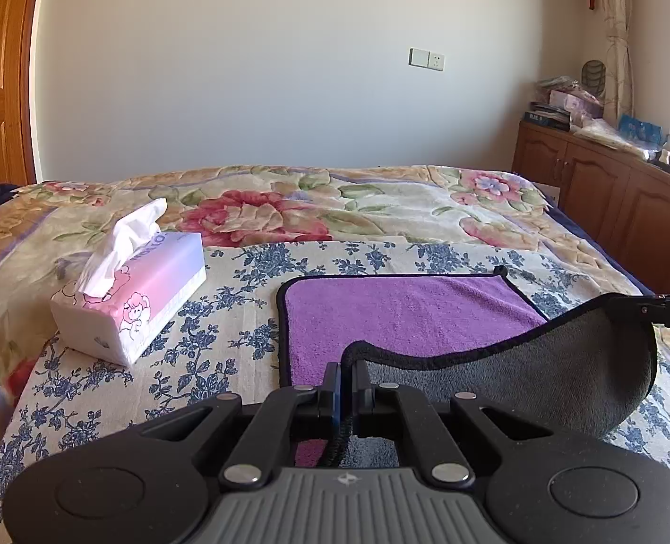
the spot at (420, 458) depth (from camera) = 6.2 centimeters
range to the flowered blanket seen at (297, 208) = 64.1 centimeters
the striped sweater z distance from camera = no striped sweater visible
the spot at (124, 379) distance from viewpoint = 23.2 centimeters
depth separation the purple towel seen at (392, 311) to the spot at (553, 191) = 101.3 centimeters
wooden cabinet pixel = (629, 197)
